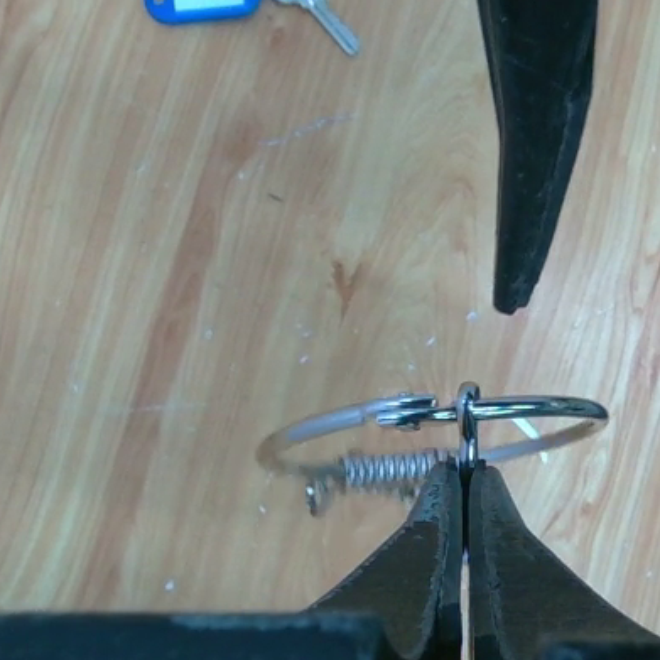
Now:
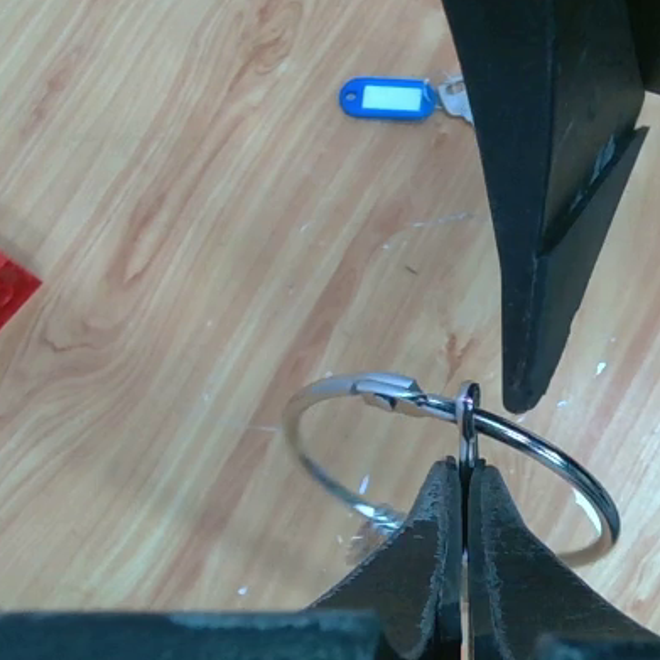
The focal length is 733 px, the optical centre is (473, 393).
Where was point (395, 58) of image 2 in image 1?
out of view
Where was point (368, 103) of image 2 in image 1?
[182, 5]
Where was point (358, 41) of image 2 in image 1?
out of view
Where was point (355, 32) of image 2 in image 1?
out of view
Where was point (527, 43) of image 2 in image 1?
moved
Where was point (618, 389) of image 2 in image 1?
hidden
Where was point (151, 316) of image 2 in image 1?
out of view
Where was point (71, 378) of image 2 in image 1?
out of view
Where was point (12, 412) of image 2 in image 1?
out of view
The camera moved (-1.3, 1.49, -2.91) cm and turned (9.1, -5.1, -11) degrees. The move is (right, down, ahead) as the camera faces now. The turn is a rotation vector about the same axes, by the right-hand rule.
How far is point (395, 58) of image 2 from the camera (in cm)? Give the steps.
Match in image 1: out of view, so can't triangulate
Depth: about 37.6 cm
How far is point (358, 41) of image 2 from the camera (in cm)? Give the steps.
Match in image 1: out of view, so can't triangulate
Depth: about 37.7 cm
